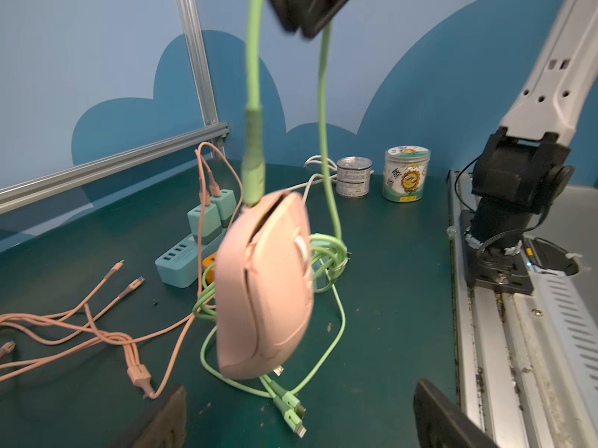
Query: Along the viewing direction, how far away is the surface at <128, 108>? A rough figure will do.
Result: That's 0.61 m.
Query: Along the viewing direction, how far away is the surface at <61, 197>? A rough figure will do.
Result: That's 0.49 m.
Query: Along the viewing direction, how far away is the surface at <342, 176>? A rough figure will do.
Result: That's 0.52 m.
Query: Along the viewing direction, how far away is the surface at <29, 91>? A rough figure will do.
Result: That's 0.47 m.
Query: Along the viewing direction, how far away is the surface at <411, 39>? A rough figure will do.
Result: That's 0.56 m.
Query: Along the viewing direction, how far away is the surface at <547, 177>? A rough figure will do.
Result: That's 0.27 m.
